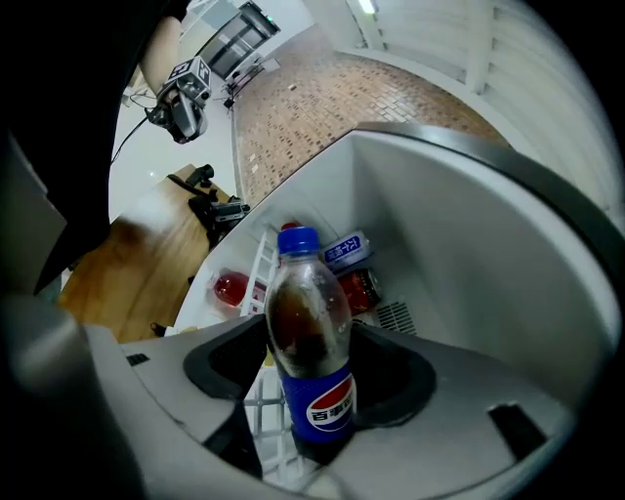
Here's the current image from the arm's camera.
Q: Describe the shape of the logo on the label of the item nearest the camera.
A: round
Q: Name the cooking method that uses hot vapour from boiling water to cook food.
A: steaming
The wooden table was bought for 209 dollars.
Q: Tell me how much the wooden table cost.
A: The wooden table cost 209 dollars.
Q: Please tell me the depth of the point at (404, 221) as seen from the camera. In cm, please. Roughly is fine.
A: 17
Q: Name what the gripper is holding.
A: a plastic cola bottle
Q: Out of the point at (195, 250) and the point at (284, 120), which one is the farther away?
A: point at (284, 120)
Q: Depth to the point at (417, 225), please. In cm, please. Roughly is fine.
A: 14
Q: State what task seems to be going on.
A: moving drinks into or out of a bin
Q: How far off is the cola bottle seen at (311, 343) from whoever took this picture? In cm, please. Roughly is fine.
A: 7
